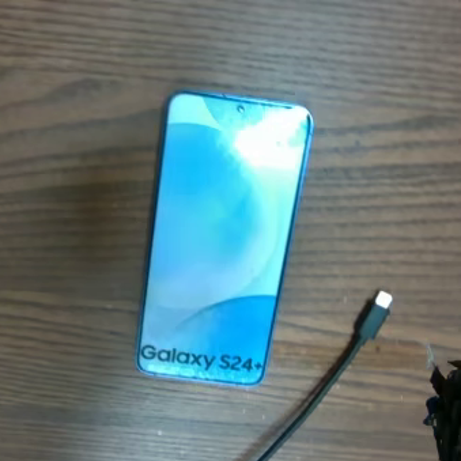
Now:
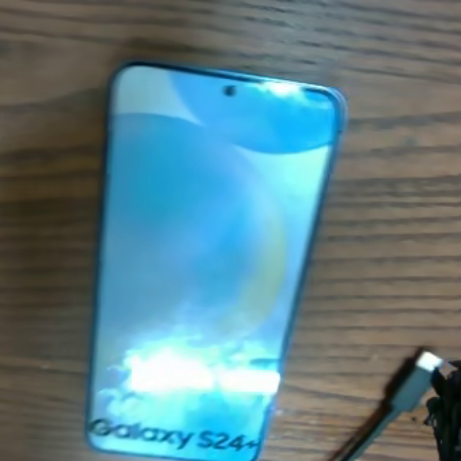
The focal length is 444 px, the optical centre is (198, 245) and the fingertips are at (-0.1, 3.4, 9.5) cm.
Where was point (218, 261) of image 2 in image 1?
[233, 225]
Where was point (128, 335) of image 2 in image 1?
[170, 282]
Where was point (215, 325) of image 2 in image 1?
[229, 275]
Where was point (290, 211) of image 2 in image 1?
[281, 190]
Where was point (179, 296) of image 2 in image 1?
[206, 252]
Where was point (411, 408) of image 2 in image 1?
[373, 337]
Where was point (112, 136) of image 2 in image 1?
[166, 137]
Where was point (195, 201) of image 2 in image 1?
[218, 182]
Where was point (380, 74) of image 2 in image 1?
[334, 100]
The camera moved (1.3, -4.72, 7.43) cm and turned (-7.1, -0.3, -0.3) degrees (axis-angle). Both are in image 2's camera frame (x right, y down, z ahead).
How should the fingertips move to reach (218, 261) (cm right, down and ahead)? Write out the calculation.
Match in image 1: (233, 225)
Lens distortion: small
Corrected for the turn = (233, 225) rotated by (7.1, 0.3, 0.3) degrees = (236, 169)
Shift in y = 169 − 261 = -92 px
Pixels from centre = 169 − 245 = -76 px
Depth = (focal length × move down − pixels from centre × move ahead) ÷ shift = (444 × (-4.72) − (-76) × 7.43) ÷ (-92) = (-2095.68 − (-564.68)) ÷ (-92) = -1531 ÷ (-92) = 16.6 cm
Right of the camera = (x − centre x) × depth ÷ focal length = (218 − 198) × 16.6 ÷ 444 = 0.7 cm
Down from the camera = (y − centre y) × depth ÷ focal length = (261 − 245) × 16.6 ÷ 444 = 0.6 cm
Offset = (right, down, depth) − fingertips = (0.7, 0.6, 16.6) − (-0.1, 3.4, 9.5) = (0.8, -2.8, 7.1) cm
Is that point where the fingertips would close? no
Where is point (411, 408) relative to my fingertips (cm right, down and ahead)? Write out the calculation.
Match in image 1: (373, 337)
Lens distortion: small
Corrected for the turn = (373, 337) rotated by (7.1, 0.3, 0.3) degrees = (372, 282)
Shift in y = 282 − 408 = -126 px
Pixels from centre = 282 − 245 = 37 px
Depth = (focal length × move down − pixels from centre × move ahead) ÷ shift = (444 × (-4.72) − 37 × 7.43) ÷ (-126) = (-2095.68 − 274.91) ÷ (-126) = -2370.59 ÷ (-126) = 18.8 cm
Right of the camera = (x − centre x) × depth ÷ focal length = (411 − 198) × 18.8 ÷ 444 = 9.0 cm
Down from the camera = (y − centre y) × depth ÷ focal length = (408 − 245) × 18.8 ÷ 444 = 6.9 cm
Offset = (right, down, depth) − fingertips = (9.0, 6.9, 18.8) − (-0.1, 3.4, 9.5) = (9.1, 3.5, 9.3) cm
Is that point where the fingertips would close? no
